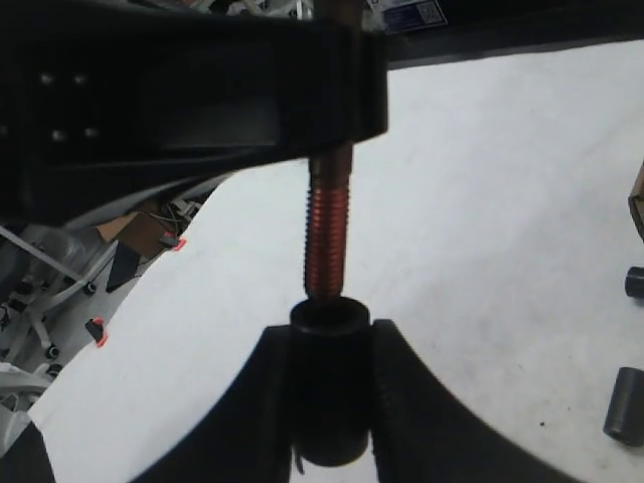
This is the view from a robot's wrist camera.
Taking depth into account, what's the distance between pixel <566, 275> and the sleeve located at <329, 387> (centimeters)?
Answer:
Roughly 26 centimetres.
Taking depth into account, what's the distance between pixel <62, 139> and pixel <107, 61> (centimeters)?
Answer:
Roughly 2 centimetres.
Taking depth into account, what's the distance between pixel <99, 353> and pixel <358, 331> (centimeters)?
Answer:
Roughly 57 centimetres.
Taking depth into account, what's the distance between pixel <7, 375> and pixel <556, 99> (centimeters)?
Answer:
Roughly 107 centimetres.
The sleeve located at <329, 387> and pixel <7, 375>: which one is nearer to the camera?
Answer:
The sleeve located at <329, 387>.
